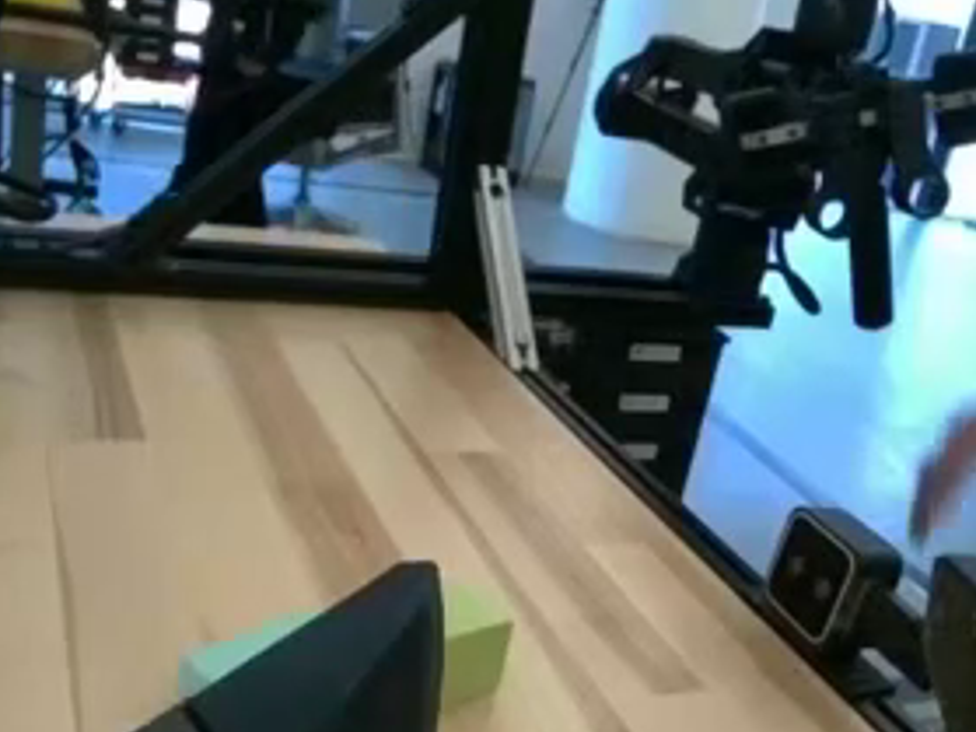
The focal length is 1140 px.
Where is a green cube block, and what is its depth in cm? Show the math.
Location: (481, 628)
Endpoints: (475, 699), (479, 594)
Size in pixels = √((479 - 475)² + (699 - 594)²) = 105 px
True size ≈ 3.6 cm
Distance = focal length × true size / size in pixels = 1140 × 3.6 / 105 = 39.1 cm
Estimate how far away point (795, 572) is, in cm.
47.0
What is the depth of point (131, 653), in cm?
38.5
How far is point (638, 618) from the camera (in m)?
0.475
